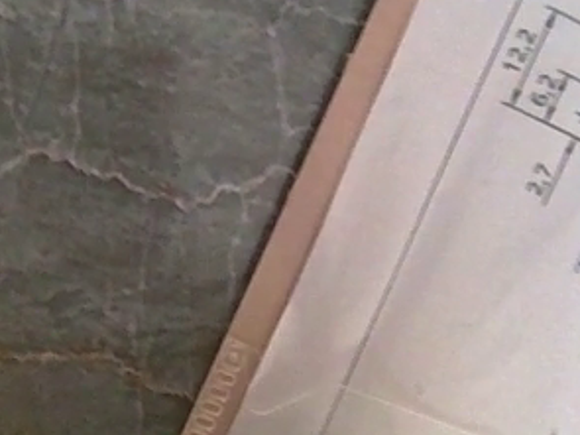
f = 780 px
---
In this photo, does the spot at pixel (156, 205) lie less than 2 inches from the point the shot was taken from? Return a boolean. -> false
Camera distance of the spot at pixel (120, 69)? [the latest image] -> 3.3 inches
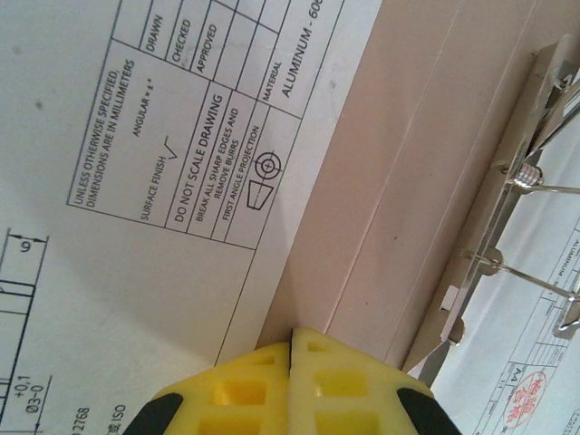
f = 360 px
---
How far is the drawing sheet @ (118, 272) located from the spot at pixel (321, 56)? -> 2.4 inches
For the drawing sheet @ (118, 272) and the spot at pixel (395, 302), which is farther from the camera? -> the spot at pixel (395, 302)
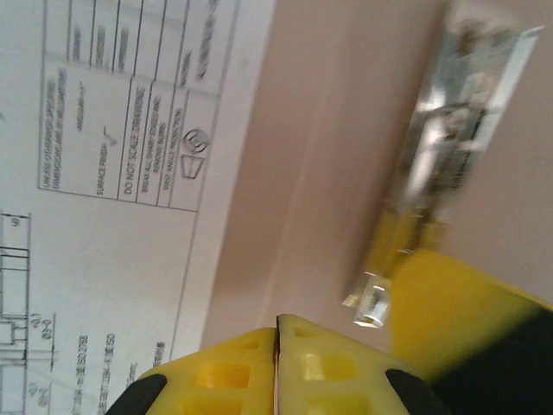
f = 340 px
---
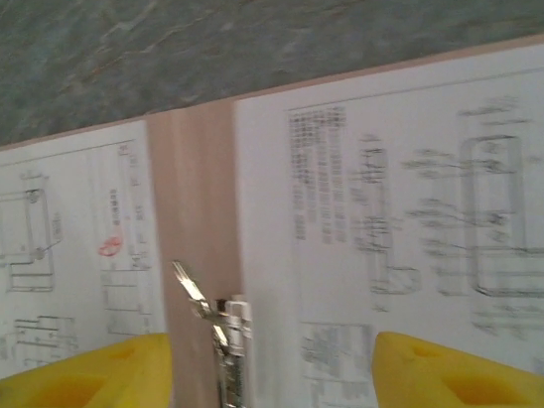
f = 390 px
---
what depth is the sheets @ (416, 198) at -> 6.7 inches
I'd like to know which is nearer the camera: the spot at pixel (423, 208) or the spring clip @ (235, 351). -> the spot at pixel (423, 208)
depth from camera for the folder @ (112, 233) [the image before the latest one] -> 3.6 inches
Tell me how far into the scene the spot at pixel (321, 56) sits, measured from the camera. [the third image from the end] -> 2.9 inches
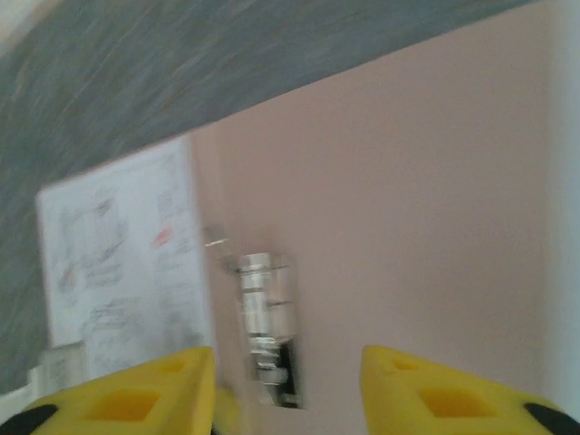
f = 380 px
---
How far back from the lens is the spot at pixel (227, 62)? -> 11.1 inches
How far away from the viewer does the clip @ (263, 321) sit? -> 10.3 inches
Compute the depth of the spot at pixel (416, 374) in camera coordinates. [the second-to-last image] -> 2.7 inches
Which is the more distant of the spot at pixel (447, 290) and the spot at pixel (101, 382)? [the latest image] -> the spot at pixel (447, 290)
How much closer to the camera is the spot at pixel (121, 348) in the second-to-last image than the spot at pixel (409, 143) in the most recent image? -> 5.3 inches
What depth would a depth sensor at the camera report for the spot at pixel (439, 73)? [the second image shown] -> 3.3 inches
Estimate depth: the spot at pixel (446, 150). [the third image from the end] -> 4.2 inches
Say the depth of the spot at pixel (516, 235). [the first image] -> 4.0 inches
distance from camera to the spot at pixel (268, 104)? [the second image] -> 2.8 inches
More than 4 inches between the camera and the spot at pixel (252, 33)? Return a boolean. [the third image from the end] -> false
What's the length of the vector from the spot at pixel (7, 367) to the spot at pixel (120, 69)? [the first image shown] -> 1.4 inches
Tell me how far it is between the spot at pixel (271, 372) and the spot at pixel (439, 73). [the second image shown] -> 3.0 inches
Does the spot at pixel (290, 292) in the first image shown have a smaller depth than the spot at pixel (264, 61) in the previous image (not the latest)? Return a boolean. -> true
